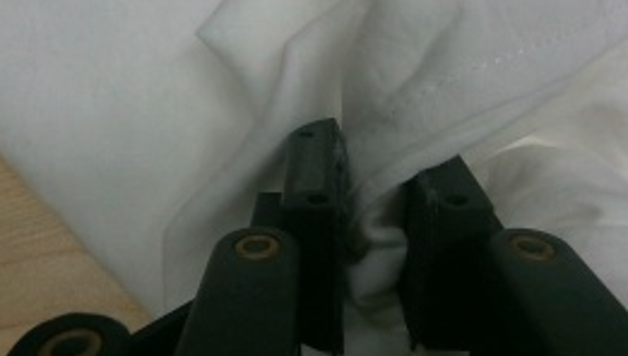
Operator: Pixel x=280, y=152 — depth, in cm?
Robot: 10.6 cm from the camera.
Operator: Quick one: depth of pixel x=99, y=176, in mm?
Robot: Maybe 112 mm.
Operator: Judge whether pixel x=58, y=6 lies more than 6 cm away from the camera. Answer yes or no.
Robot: Yes
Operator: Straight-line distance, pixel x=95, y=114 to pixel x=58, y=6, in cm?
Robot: Just about 3.7 cm.
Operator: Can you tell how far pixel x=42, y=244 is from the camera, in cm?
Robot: Somewhere near 12.2 cm.
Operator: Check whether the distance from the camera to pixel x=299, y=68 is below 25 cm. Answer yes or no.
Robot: Yes
